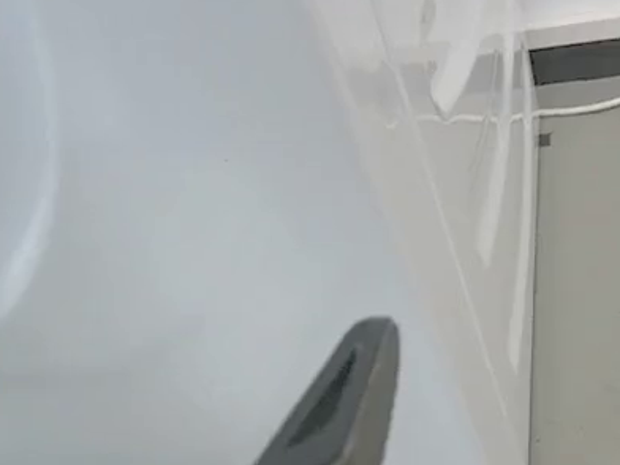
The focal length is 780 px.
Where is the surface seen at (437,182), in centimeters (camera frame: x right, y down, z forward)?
(5.3, -2.2, 33.1)

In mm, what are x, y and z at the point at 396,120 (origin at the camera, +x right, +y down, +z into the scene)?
(31, -40, 284)

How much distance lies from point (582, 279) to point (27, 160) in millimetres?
433

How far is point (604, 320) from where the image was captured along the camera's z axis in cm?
56.6

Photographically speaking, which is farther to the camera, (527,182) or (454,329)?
(527,182)

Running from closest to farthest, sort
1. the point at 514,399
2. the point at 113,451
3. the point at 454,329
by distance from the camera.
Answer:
the point at 454,329 < the point at 113,451 < the point at 514,399

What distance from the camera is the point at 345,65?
0.24 meters

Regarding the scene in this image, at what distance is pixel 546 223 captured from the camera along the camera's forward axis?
0.66 metres

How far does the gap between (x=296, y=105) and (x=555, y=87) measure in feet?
2.03

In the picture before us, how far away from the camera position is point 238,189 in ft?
0.90

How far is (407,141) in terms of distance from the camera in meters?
0.29

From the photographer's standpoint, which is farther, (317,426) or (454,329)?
(454,329)

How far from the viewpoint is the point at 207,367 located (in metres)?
0.35

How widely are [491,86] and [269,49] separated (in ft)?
1.02

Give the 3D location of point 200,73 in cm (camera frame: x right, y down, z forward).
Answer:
(-3.0, -4.5, 24.4)

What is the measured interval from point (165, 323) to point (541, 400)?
310 millimetres

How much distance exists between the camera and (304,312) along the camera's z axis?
1.020 feet

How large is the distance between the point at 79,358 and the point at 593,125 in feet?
1.78

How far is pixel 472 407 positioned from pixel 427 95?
14.1cm

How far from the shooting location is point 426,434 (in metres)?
0.36

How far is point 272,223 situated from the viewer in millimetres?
281

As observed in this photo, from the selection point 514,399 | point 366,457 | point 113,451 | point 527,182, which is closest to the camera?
point 366,457
